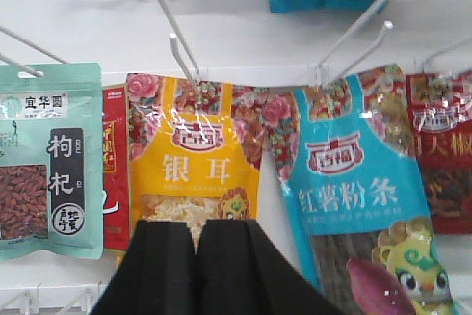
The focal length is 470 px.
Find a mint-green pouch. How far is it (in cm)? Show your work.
Pixel: (33, 135)
Endpoints: (30, 75), (37, 250)
Size in the image = sqrt((37 - 30)**2 + (250 - 75)**2) = 175 px
True size ~ 17.2 cm
Distance from the camera = focal length * true size / size in the image = 470 * 17.2 / 175 = 46.2 cm
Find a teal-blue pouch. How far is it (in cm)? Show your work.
Pixel: (341, 138)
Endpoints: (300, 254), (428, 220)
Size in the image = sqrt((428 - 300)**2 + (254 - 220)**2) = 132 px
True size ~ 17.0 cm
Distance from the camera = focal length * true size / size in the image = 470 * 17.0 / 132 = 60.5 cm
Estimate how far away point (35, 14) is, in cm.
70.2
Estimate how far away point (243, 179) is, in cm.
62.9
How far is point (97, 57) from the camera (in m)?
0.69
